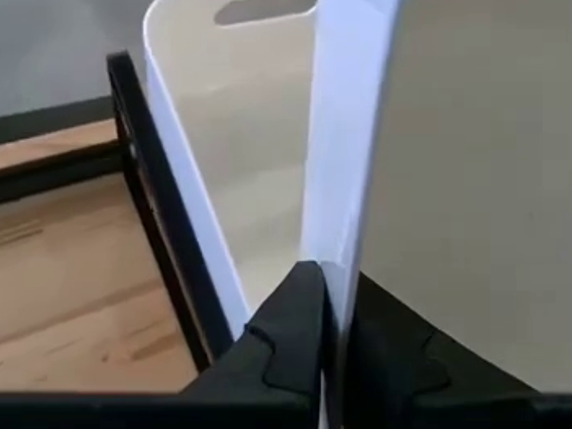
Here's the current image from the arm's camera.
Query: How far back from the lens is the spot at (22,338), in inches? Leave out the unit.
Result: 14.3
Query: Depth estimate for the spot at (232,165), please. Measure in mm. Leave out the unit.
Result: 282
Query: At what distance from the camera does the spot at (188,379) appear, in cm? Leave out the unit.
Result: 38.8
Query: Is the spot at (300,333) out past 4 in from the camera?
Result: No.
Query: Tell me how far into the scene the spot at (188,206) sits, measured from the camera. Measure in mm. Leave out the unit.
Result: 233
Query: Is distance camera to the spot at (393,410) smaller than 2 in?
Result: No.
